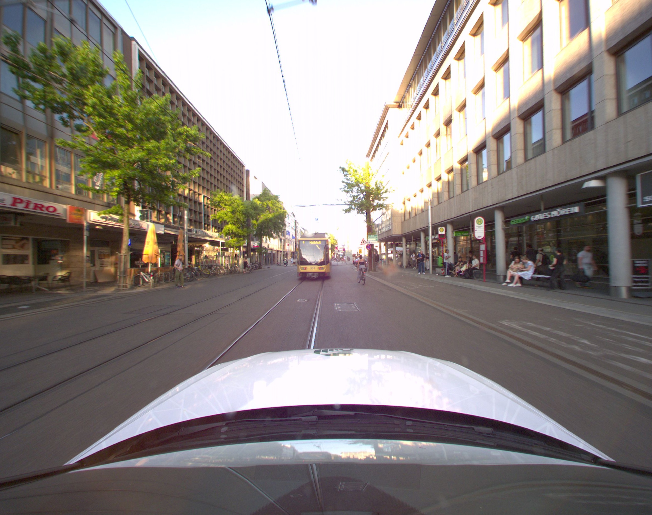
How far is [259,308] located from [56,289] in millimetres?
12469

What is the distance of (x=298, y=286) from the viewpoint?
45.4 ft

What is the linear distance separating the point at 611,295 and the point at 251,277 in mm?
20970

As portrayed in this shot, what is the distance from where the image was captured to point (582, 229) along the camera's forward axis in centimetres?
1371

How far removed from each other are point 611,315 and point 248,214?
24779 millimetres

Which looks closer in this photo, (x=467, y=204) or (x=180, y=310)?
(x=180, y=310)

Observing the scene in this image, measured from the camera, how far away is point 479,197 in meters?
13.6

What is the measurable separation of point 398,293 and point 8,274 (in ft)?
56.4

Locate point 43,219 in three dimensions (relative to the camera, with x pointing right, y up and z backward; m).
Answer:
(-12.30, 1.56, -10.46)

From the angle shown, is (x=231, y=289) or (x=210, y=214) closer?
(x=231, y=289)

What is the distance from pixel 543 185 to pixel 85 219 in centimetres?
2015

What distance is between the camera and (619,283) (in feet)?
24.4

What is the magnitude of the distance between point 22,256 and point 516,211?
25549 millimetres

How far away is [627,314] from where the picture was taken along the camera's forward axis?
543 centimetres

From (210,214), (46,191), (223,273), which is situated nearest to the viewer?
(46,191)

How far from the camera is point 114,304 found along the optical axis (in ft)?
28.6

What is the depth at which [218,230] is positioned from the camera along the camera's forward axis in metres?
32.1

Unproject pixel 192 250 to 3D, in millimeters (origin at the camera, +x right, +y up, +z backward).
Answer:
(-14796, 627, -26066)

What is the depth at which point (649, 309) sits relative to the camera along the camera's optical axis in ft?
18.6

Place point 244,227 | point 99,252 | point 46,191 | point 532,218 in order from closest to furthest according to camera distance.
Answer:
point 532,218
point 46,191
point 99,252
point 244,227

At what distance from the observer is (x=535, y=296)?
25.8ft

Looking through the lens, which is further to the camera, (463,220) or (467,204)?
(463,220)

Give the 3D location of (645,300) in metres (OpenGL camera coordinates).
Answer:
(8.77, -1.24, -6.81)
